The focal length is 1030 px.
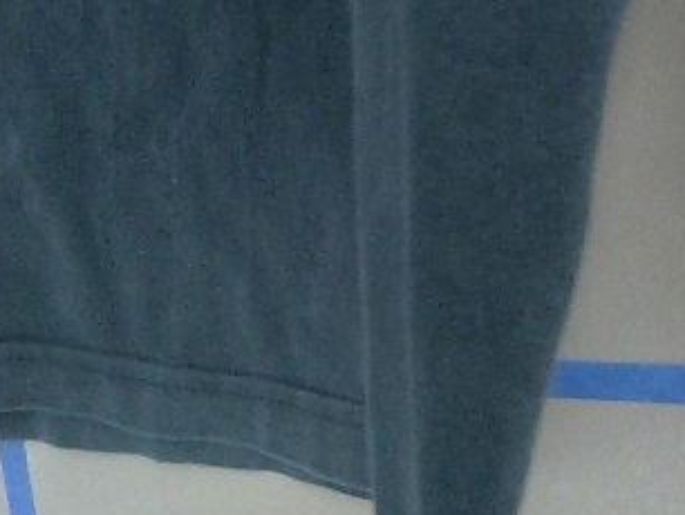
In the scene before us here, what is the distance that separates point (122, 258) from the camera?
0.935ft

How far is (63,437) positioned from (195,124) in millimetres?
106

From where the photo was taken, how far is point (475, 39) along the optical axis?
218mm

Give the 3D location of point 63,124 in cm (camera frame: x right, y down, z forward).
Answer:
(-7.6, -3.6, 28.1)

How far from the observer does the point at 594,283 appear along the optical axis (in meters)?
0.245

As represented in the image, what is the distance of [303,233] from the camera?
26.6 centimetres

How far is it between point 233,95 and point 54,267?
0.250 ft

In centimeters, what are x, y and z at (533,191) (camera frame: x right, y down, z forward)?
(4.1, -1.4, 22.3)

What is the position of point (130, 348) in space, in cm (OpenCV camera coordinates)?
(-5.9, 2.5, 29.1)

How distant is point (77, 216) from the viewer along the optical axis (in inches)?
11.26

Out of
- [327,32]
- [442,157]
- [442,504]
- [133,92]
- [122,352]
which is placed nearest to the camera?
[442,504]

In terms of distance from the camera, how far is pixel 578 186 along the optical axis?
22.8 centimetres

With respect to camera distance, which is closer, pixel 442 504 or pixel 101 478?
pixel 442 504

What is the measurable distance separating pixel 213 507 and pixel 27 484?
63 millimetres

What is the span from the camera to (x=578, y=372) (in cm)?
25.2

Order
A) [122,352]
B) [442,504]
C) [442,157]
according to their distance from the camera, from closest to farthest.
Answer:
[442,504] < [442,157] < [122,352]

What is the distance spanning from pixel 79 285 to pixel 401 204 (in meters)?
0.111

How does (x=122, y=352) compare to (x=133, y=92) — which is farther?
(x=122, y=352)

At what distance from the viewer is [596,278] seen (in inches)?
9.65

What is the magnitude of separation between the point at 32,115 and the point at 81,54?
2.4 centimetres

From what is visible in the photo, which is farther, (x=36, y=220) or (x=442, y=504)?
(x=36, y=220)

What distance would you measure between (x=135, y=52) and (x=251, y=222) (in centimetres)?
5.4

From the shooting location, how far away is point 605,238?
0.794 feet
